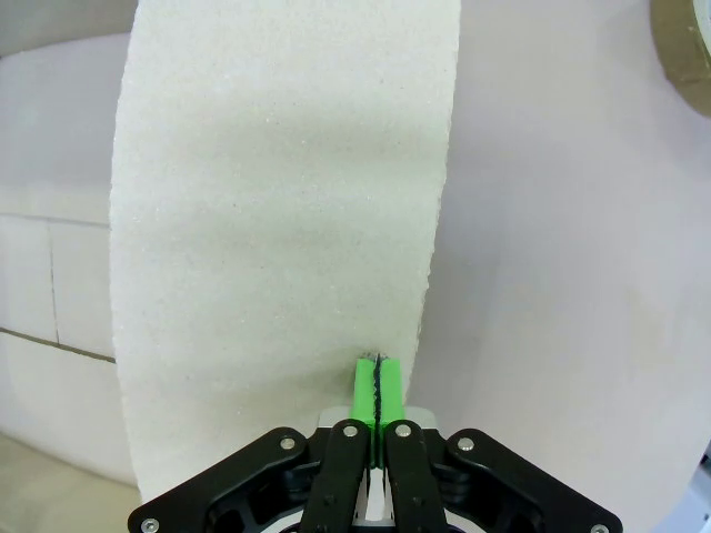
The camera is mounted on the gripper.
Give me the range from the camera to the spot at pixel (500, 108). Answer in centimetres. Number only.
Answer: 21.0
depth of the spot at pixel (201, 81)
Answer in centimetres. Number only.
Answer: 10.9
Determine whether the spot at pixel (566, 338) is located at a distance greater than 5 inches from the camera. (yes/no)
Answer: Yes
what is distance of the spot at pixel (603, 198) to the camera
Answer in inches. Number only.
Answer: 8.7
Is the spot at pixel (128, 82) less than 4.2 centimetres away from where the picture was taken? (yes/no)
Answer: No
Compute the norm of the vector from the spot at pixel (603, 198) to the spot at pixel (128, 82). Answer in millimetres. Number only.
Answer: 259
